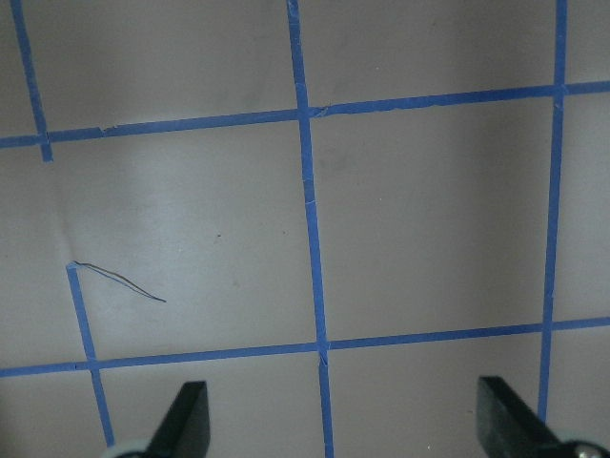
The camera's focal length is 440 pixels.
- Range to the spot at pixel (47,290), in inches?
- 17.9 inches or so.
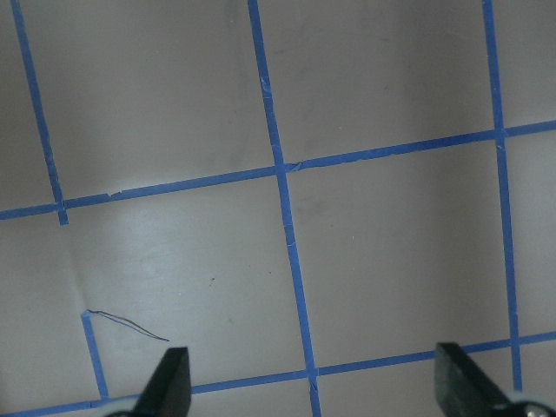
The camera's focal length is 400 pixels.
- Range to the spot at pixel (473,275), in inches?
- 18.0 inches or so.
